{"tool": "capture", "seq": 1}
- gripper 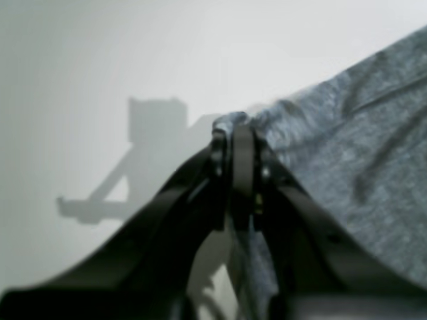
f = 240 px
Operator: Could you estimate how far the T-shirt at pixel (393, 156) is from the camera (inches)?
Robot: about 5.8 inches
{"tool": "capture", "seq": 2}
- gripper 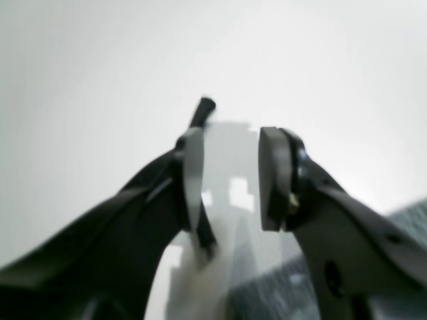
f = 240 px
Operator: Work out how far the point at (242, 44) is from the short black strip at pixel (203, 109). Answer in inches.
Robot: about 2.2 inches
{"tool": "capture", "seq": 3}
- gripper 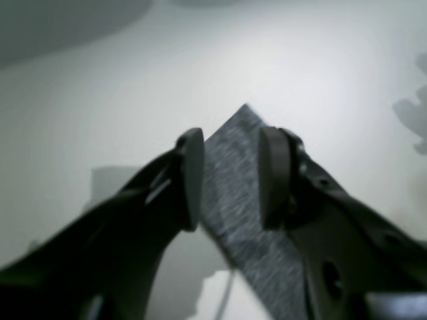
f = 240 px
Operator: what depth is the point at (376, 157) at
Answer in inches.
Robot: about 8.9 inches
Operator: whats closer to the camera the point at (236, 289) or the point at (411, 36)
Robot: the point at (236, 289)
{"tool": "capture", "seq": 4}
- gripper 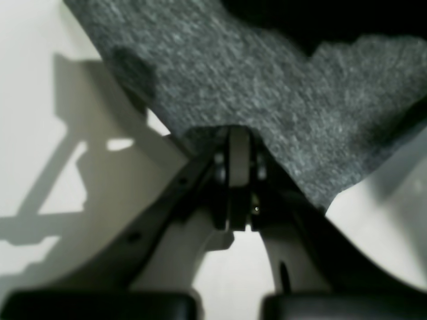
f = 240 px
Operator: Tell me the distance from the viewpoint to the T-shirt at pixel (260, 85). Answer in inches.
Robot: about 5.2 inches
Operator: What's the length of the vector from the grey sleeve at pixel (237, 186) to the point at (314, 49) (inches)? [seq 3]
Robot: about 7.4 inches
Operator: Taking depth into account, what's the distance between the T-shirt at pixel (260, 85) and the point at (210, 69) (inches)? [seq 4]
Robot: about 1.1 inches
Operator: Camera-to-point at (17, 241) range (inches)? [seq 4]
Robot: about 5.4 inches
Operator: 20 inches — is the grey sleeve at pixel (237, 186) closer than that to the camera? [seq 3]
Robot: yes
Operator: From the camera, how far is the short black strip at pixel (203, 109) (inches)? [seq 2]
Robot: about 6.9 inches
